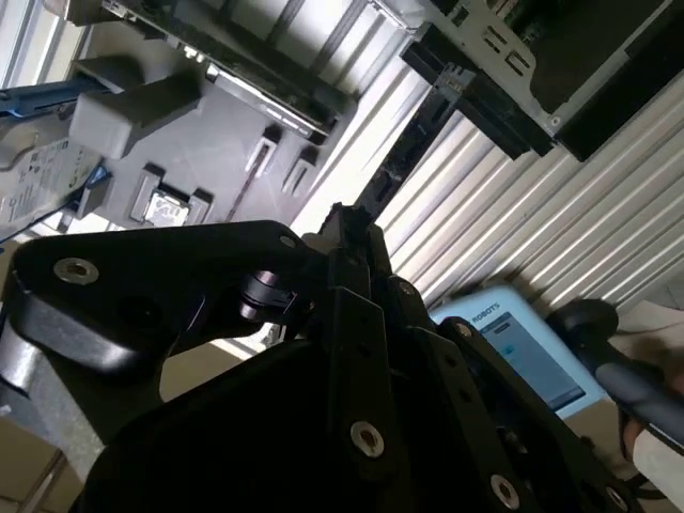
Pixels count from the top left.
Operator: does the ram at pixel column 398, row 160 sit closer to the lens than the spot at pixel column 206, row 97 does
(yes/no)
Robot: yes
